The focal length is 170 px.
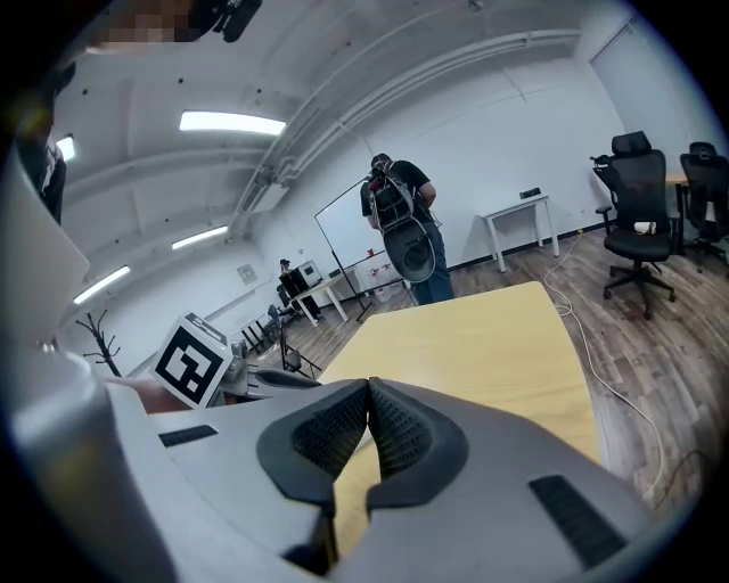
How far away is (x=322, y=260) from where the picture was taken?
3865mm

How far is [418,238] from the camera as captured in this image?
1208 mm

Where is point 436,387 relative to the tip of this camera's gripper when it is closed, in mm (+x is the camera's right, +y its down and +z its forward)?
(138, 127, 185)

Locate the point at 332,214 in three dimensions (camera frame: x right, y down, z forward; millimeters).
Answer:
(-511, -1125, 2327)

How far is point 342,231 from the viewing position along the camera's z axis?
7.858ft

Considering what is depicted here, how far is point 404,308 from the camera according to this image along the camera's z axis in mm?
2477

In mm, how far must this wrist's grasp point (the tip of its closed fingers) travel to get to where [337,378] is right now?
417

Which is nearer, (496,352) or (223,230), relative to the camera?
(496,352)

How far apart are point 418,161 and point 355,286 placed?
2.600 meters

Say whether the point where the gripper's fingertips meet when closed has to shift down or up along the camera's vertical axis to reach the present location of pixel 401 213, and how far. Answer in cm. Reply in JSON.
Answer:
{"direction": "up", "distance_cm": 64.7}

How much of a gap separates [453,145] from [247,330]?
5915 mm

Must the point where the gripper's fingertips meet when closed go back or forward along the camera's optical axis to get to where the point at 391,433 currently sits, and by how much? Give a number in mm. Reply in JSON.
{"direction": "back", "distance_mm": 20}

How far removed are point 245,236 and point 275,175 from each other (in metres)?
2.681

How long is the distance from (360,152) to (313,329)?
3452 mm

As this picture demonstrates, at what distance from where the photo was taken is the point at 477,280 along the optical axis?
2109 mm

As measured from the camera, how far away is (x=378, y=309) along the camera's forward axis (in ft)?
9.344

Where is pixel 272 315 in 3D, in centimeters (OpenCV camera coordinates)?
(-252.4, 61.2, 424.5)

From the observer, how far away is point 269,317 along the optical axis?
184.72 inches

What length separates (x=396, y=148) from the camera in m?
2.276

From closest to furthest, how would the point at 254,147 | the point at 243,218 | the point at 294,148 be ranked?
the point at 254,147 < the point at 294,148 < the point at 243,218

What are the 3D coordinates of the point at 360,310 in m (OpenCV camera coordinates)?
(-0.134, 0.322, 3.187)

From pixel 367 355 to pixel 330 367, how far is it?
14.1 centimetres

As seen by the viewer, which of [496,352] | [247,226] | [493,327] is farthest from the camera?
[247,226]

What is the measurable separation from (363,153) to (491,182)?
2.101 m

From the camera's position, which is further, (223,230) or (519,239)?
(223,230)

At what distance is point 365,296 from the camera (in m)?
3.775

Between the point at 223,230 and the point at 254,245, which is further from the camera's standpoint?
the point at 254,245
